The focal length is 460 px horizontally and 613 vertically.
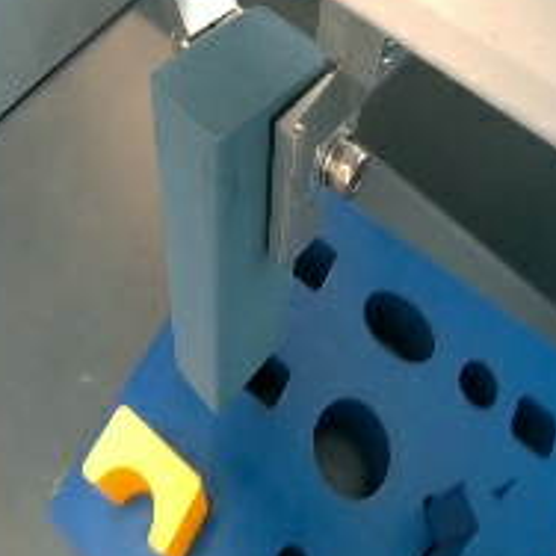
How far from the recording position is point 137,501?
242 mm

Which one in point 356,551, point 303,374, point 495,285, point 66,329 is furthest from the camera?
point 495,285

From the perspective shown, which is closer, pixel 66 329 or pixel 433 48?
pixel 433 48

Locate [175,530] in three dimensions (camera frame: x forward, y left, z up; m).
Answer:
(0.194, 0.044, -0.082)

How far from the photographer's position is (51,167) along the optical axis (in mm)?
382

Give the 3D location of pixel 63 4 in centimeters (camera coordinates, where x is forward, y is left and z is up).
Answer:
(42.4, 20.5, 19.7)

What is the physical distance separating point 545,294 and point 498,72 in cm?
33.7

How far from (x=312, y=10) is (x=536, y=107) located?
0.351m

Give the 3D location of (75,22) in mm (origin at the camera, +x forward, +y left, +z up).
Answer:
(431, 196, 186)

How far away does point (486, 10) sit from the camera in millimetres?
67

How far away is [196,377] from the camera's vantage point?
0.590 ft

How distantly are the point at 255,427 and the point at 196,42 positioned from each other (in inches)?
7.10

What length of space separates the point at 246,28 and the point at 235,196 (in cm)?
3.4

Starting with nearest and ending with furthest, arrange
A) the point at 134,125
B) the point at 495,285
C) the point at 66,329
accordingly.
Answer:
the point at 66,329, the point at 495,285, the point at 134,125

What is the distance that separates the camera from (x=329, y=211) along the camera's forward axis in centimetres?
32.0

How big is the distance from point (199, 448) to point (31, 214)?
0.732 ft

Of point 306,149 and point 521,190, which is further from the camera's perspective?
point 521,190

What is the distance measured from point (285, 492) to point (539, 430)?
6.18 inches

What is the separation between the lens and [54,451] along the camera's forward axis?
0.296 meters

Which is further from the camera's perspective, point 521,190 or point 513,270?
point 513,270

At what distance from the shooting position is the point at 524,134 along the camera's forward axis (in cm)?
32.6

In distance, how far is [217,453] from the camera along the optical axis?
0.837ft

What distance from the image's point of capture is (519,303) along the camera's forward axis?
36.1 centimetres
